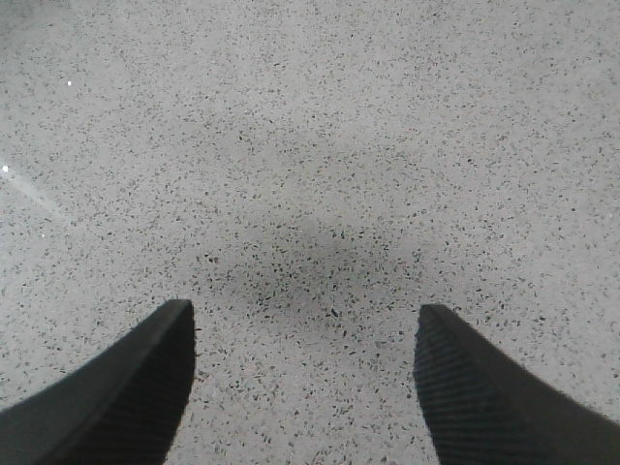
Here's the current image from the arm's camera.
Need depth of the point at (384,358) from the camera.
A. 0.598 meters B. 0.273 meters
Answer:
B.
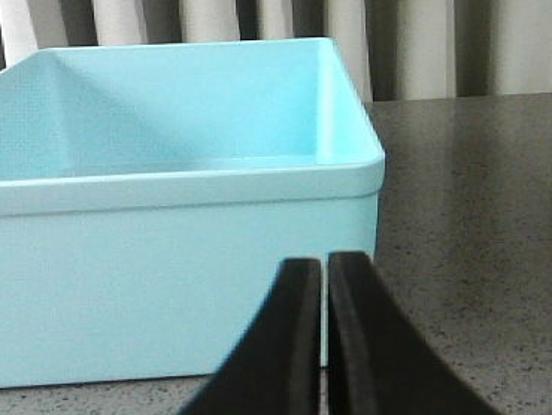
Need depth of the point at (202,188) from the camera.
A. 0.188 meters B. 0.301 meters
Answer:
B.
